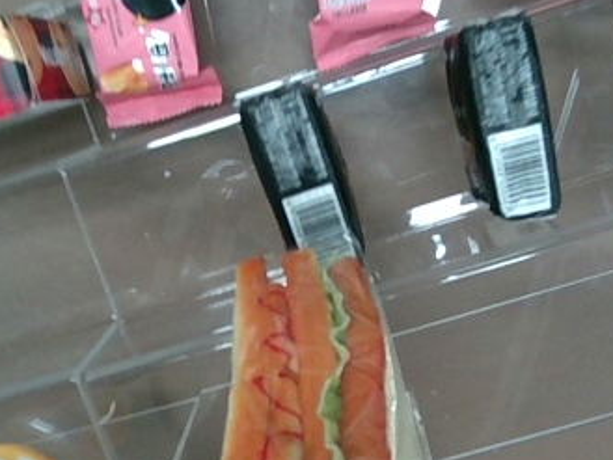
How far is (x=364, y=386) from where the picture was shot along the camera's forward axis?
20.2 centimetres

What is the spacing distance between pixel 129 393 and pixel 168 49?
0.212 m

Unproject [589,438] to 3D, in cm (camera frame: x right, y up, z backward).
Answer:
(17.3, -12.8, -43.5)

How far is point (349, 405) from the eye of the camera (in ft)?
0.647

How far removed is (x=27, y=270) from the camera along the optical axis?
0.420 metres

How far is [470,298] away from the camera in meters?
0.419

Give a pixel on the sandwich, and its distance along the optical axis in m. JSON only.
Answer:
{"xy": [312, 418], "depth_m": 0.195}

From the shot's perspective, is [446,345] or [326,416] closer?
[326,416]

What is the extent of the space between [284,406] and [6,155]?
27.6 centimetres

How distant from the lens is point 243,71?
0.399 meters

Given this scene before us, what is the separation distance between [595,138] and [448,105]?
0.082 meters

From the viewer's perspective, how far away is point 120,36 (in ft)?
1.101

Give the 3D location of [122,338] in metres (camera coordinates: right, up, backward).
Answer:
(-0.111, -0.065, -0.424)

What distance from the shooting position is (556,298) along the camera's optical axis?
1.372 feet

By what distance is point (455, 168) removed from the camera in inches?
15.88

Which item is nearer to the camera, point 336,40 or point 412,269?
point 336,40

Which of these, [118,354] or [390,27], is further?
[118,354]
